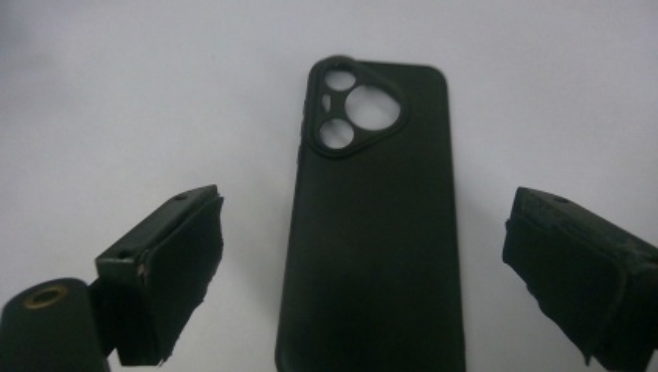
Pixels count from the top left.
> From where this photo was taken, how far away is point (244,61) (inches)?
7.9 inches
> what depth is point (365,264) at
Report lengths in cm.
14.8 centimetres
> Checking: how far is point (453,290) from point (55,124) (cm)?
22.3 centimetres
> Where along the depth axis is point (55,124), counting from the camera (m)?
0.185 metres
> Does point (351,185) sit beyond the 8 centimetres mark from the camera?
Yes
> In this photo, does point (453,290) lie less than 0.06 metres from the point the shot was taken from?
No
